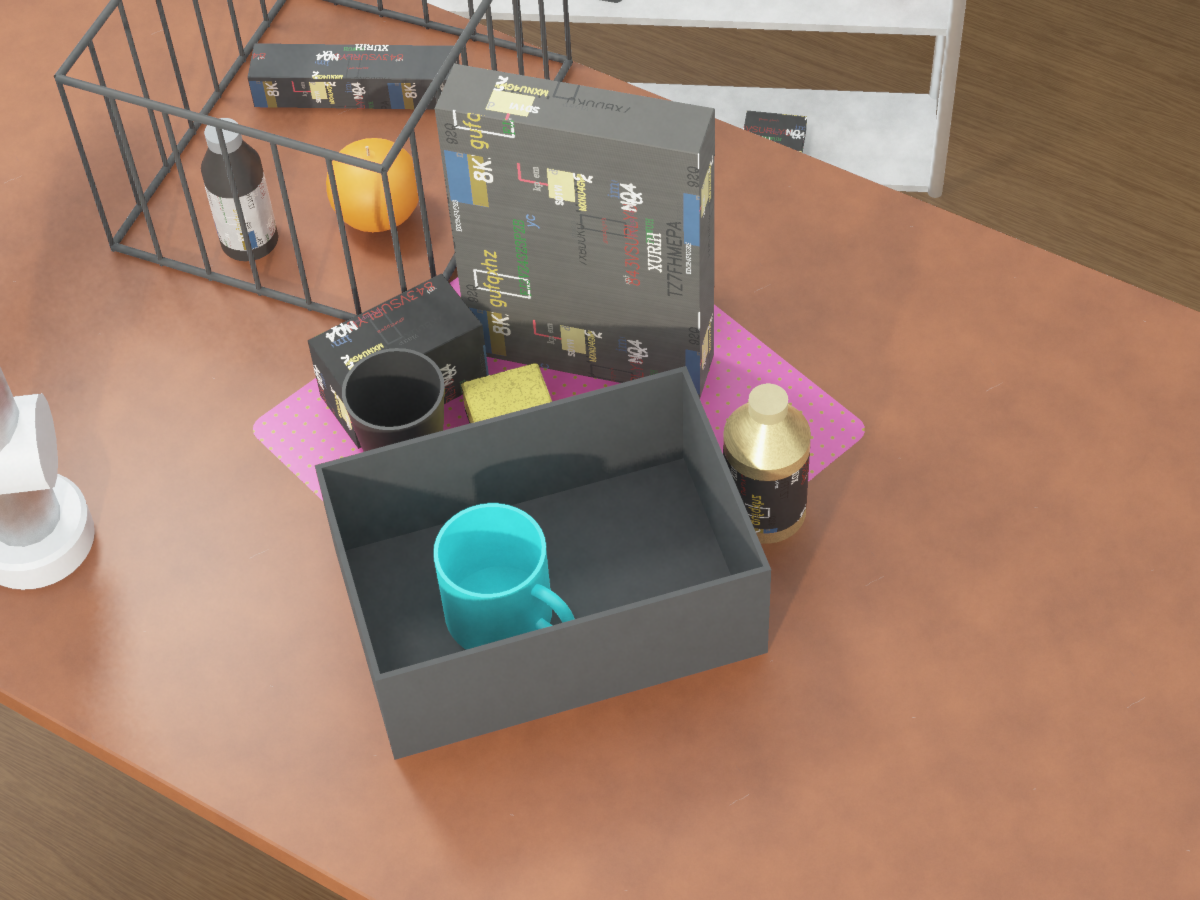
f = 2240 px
**Question:** Using depth, how far is the mug at (493, 566) from the cup at (394, 397)?
a. 0.16 meters b. 0.27 meters c. 0.75 meters d. 0.45 meters
**Answer:** a

**Question:** I want to know how far the mug at (493, 566) is from the camera.
a. 3.59 meters b. 0.89 meters c. 1.79 meters d. 7.20 meters
**Answer:** c

**Question:** Which is nearest the camera out of the box at (344, 75) and the bottle at (769, 461)?
a. the bottle b. the box
**Answer:** a

**Question:** distance camera the cup at (394, 397)
a. 2.97 meters b. 1.83 meters c. 7.89 meters d. 4.84 meters
**Answer:** b

**Question:** How far apart, point to point, are point (630, 764) and the bottle at (769, 461)?
a. 0.25 meters b. 0.06 meters c. 0.12 meters d. 0.54 meters
**Answer:** a

